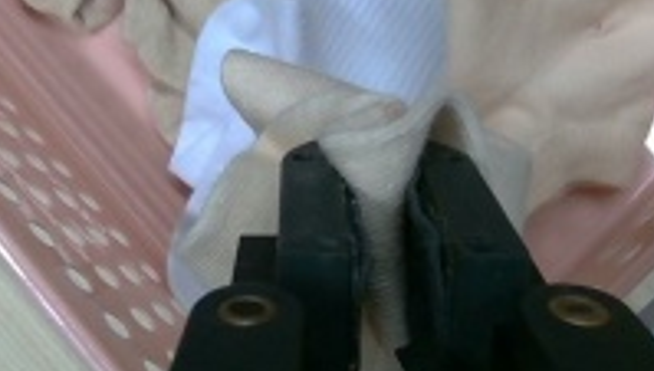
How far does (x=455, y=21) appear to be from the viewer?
19.3 cm

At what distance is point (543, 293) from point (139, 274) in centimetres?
15.8

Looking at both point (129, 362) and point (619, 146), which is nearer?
point (129, 362)

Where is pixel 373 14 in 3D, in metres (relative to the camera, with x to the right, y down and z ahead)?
(0.015, -0.055, 0.227)

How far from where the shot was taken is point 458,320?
7.8 cm

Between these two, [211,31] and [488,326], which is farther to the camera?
[211,31]

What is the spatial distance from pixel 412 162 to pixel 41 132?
175 millimetres

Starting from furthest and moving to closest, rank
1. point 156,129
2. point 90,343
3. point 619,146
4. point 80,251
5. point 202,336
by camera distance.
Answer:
point 156,129 > point 619,146 > point 80,251 > point 90,343 > point 202,336

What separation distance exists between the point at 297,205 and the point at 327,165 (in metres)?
0.02

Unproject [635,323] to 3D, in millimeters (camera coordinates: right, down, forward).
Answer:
(30, 13, 70)

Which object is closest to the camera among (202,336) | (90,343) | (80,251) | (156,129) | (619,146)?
(202,336)

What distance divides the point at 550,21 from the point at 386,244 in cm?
13.0

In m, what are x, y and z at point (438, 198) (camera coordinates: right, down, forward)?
(0.014, 0.002, 0.090)

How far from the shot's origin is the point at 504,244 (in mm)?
79

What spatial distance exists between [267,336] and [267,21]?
0.16 m

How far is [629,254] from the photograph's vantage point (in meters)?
0.20

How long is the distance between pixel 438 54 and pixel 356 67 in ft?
0.09

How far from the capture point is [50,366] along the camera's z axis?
0.24 metres

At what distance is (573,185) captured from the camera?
0.22 meters

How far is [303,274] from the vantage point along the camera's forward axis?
0.260ft

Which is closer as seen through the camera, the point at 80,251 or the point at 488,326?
the point at 488,326

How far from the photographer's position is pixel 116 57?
251mm

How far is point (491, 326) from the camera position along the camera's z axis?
7.8 cm
